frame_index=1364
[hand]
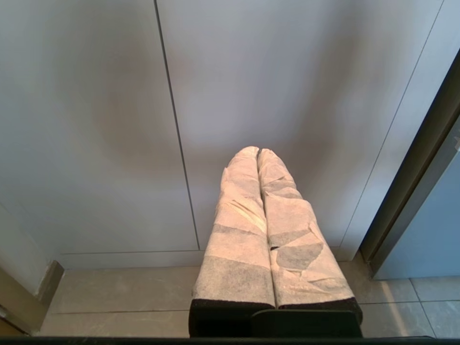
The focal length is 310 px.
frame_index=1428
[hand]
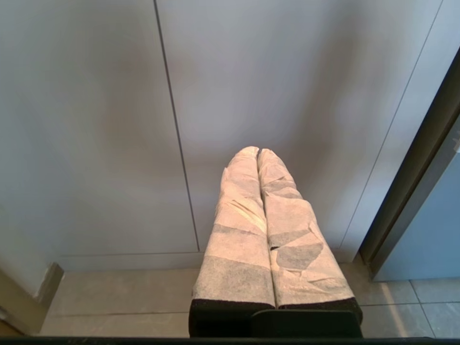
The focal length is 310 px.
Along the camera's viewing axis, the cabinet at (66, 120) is 64.2 cm out.
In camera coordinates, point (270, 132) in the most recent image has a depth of 69.1 cm.
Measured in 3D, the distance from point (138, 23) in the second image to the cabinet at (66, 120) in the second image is 26.5 cm.
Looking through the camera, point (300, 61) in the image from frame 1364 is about 57.3 cm away.
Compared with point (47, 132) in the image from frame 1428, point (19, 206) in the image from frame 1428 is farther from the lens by 16.6 cm.
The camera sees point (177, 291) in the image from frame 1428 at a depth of 106.1 cm.
